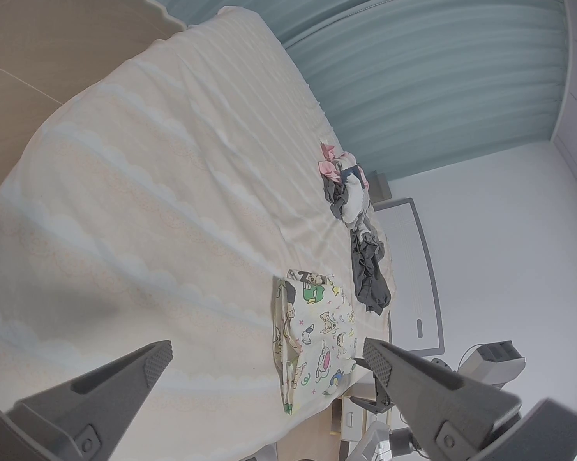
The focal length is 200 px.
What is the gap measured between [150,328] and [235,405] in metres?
0.127

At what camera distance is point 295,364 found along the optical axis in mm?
238

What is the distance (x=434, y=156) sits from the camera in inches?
71.47

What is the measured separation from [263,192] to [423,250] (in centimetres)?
186.9

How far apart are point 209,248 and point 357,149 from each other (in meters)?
1.957

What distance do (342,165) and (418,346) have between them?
1550 millimetres

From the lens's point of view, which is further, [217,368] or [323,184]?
[323,184]

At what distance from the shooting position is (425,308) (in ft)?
4.744

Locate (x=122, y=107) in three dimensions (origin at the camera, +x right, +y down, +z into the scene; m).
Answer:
(-0.163, -0.129, 0.145)

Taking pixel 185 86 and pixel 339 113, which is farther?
pixel 339 113

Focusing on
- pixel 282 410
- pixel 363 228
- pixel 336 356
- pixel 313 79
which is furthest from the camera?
pixel 313 79

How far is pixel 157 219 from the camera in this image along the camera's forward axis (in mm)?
159

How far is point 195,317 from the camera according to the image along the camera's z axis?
16.4cm

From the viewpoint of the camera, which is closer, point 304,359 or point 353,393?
point 304,359

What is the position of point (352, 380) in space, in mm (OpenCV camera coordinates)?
(208, 458, 518)

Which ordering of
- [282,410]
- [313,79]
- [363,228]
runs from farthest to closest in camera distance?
[313,79]
[363,228]
[282,410]

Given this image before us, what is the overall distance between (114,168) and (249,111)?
12.13 inches

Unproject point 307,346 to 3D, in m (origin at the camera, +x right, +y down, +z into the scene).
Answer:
(0.031, 0.171, 0.272)

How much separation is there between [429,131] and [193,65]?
79.79 inches

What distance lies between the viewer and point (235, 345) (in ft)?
0.634

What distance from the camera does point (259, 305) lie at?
0.246 metres

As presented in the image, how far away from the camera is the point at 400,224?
1895 millimetres

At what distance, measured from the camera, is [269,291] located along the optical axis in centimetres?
27.1
